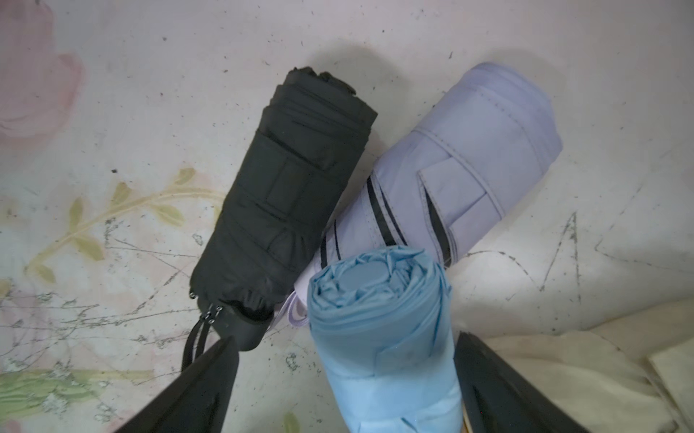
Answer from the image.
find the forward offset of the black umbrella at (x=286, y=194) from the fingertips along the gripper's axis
5.2 cm.

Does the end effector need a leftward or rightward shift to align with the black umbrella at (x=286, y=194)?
Left.

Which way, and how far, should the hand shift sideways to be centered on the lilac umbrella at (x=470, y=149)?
Right by 5.9 cm.

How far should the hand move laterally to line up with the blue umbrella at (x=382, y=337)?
Right by 1.3 cm.

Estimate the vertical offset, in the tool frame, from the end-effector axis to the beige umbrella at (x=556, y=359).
Down by 2.9 cm.

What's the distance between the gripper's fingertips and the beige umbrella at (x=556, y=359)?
11.2 cm.

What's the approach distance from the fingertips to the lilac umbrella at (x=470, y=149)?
5.4 cm.

